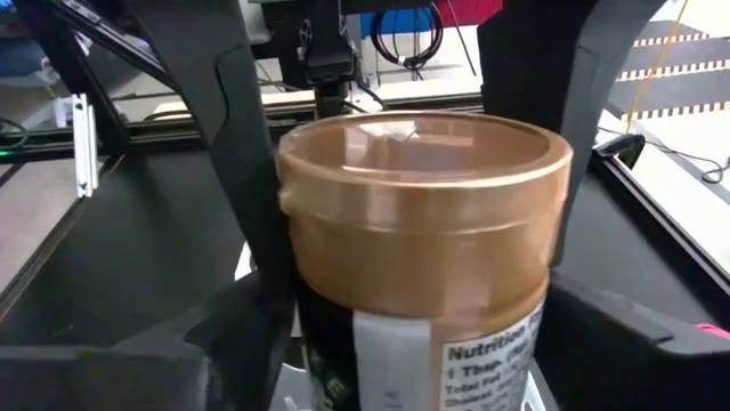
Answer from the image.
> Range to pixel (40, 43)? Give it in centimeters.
around 49 centimeters
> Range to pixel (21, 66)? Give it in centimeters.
around 198 centimeters
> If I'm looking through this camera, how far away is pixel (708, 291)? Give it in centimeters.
around 36 centimeters
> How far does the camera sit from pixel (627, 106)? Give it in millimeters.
around 2306 millimeters
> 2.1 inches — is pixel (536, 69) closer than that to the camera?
no
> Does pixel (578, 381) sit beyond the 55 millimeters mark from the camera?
yes
